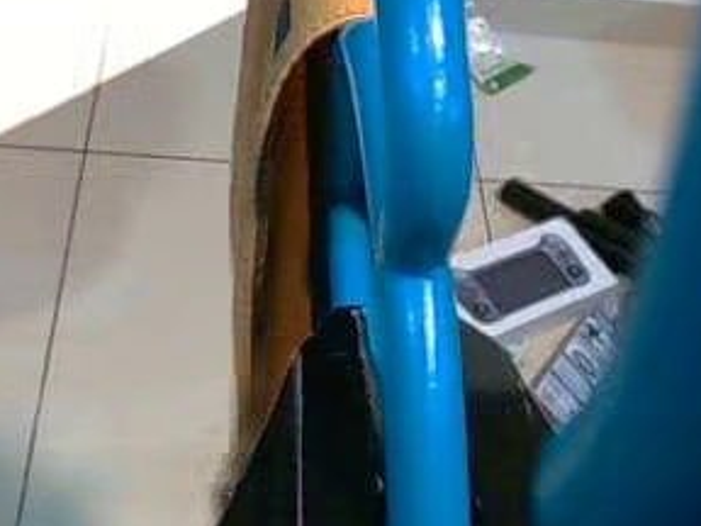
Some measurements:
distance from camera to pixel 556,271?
Its depth is about 102.9 centimeters.
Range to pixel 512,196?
Depth: 131.8 centimeters.
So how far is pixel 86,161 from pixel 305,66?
125.1 centimeters or so.
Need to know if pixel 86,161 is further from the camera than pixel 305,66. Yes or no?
yes
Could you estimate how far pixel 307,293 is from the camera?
12.3 centimeters from the camera.
